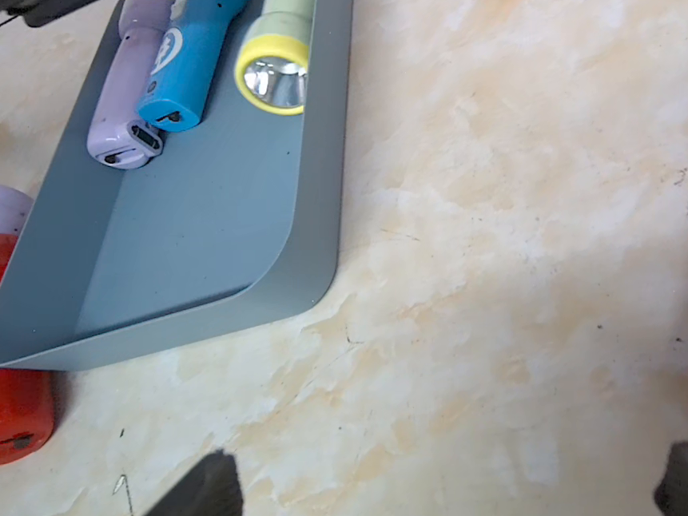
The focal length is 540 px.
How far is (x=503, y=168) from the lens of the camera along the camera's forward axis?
0.223m

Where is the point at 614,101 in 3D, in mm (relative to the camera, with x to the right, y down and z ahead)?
(113, -60, 201)

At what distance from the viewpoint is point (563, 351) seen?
18.3cm

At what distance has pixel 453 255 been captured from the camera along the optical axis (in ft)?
0.730

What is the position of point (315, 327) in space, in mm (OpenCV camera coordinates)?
(-10, 27, 252)

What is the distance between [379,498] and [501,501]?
4.6 centimetres

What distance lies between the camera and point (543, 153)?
0.700ft

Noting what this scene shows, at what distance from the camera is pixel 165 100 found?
0.339 m

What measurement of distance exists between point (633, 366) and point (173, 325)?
7.42 inches

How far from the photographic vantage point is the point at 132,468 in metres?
0.286

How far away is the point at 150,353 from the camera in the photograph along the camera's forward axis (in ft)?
0.984

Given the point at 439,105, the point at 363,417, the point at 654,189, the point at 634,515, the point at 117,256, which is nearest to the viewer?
the point at 634,515

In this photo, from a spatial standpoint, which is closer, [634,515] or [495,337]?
[634,515]

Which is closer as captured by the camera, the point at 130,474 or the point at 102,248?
the point at 130,474

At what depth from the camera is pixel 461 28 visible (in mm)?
269

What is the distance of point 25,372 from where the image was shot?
0.322 m

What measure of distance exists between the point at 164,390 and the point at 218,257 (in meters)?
0.063

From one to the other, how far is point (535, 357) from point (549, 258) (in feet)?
0.116

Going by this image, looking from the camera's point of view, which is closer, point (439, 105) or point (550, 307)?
point (550, 307)

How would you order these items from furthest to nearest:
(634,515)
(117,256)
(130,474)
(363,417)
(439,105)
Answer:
1. (117,256)
2. (130,474)
3. (439,105)
4. (363,417)
5. (634,515)

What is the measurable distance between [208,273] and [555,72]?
19.9cm

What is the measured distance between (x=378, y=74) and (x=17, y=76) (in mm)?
478

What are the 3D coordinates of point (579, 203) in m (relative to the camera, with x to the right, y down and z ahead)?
(0.092, -0.020, 0.196)
